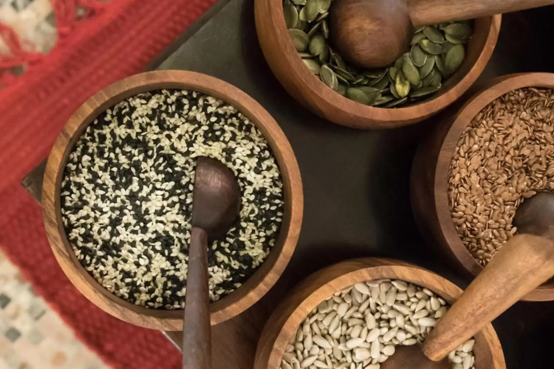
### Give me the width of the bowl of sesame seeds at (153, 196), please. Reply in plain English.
Just about 13.0 cm.

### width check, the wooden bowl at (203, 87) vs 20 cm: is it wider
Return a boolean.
False

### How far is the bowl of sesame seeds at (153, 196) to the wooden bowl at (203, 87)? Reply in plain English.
My estimate is 6.5 cm.

